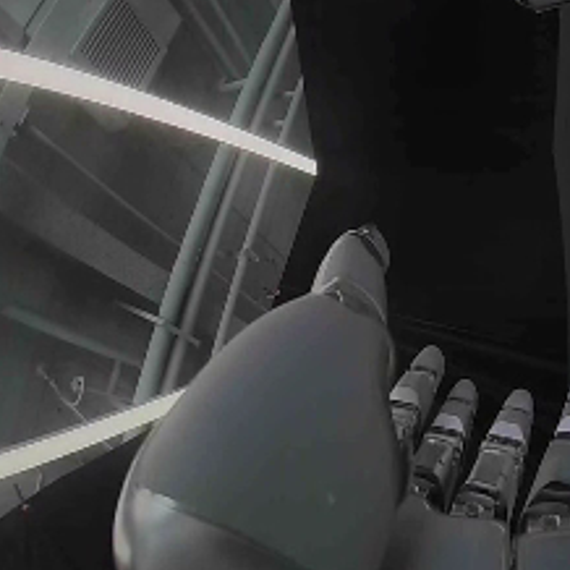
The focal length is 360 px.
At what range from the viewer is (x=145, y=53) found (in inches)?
84.95

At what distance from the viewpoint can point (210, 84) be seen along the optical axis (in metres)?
2.699

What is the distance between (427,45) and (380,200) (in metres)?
0.601

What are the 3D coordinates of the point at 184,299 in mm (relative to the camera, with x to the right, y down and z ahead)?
(-705, 81, 2453)

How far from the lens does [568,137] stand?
0.422 m

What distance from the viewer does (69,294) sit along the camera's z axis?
2.220 metres

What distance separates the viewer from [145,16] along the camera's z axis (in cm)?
207.5

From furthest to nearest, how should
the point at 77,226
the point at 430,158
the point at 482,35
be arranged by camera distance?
the point at 77,226
the point at 430,158
the point at 482,35

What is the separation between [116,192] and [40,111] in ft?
2.280

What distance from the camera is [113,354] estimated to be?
2.507 metres

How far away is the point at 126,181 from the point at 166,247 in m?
0.527

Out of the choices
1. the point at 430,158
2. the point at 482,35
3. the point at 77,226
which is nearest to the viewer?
the point at 482,35

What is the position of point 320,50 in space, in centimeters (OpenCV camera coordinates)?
(13.9, -80.3, 139.4)

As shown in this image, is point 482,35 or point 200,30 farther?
point 200,30

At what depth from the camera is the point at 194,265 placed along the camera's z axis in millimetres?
2461

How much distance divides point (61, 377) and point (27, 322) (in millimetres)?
428

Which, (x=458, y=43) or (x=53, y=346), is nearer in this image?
(x=458, y=43)

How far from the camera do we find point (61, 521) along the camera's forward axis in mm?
904

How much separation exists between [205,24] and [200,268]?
4.883 feet

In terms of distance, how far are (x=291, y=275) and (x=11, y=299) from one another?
1.777m

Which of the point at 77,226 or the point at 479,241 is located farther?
the point at 77,226

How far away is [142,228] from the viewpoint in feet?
8.417

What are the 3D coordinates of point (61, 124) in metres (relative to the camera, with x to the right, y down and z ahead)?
(-1.408, -0.784, 1.916)
